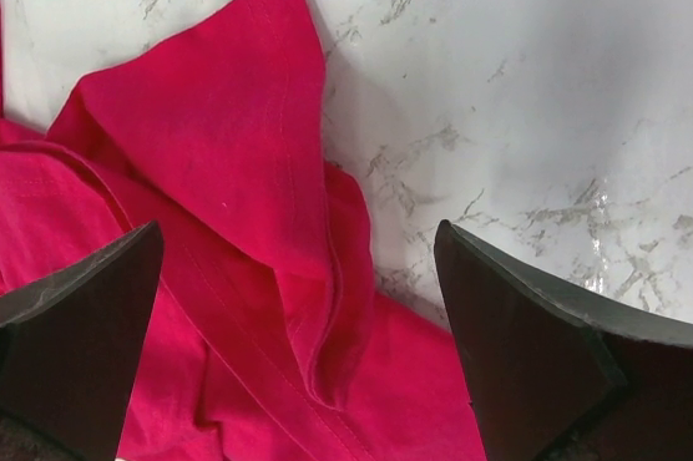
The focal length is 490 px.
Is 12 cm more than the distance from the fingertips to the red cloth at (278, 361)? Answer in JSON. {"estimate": true}
